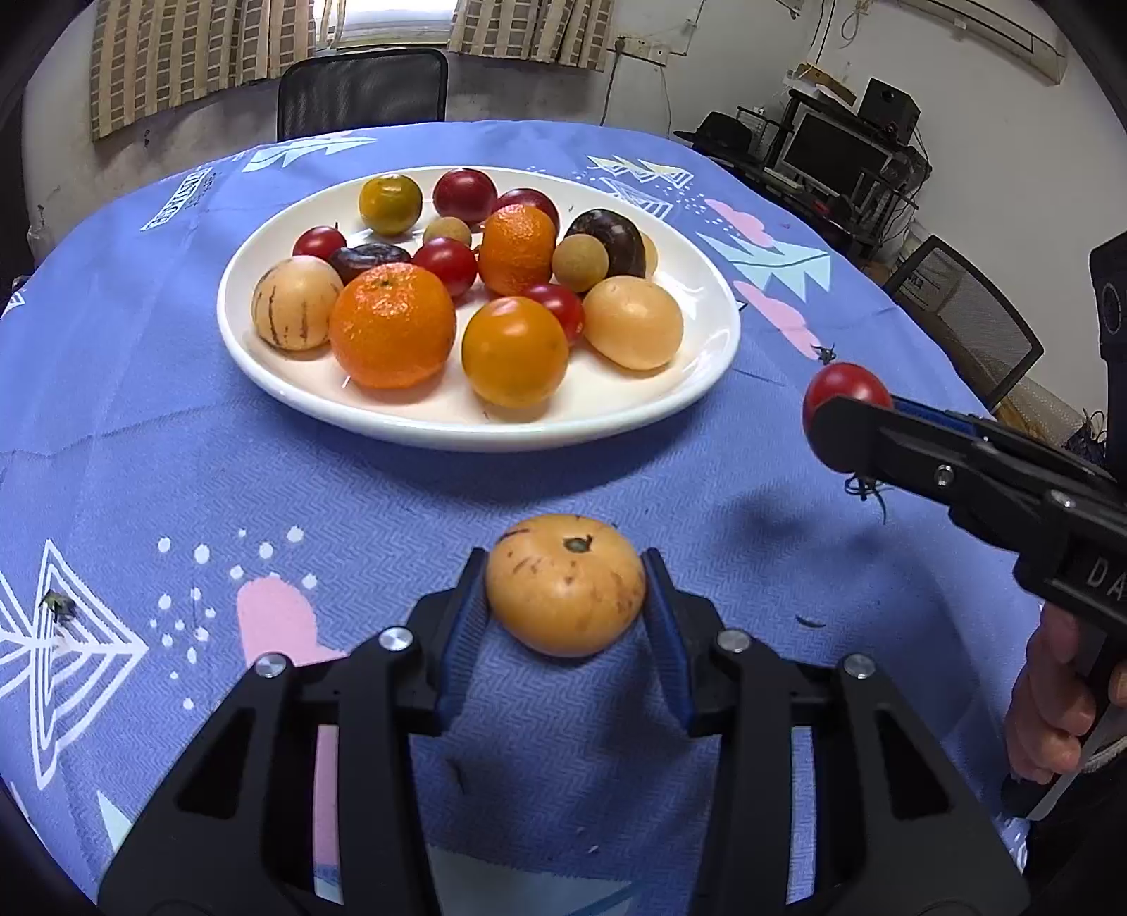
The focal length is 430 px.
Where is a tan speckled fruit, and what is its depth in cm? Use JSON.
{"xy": [565, 595], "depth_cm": 9.4}
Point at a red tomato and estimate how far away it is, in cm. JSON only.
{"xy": [850, 380], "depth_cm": 10.0}
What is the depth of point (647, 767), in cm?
9.6
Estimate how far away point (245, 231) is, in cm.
22.4
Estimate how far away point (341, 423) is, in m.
0.107
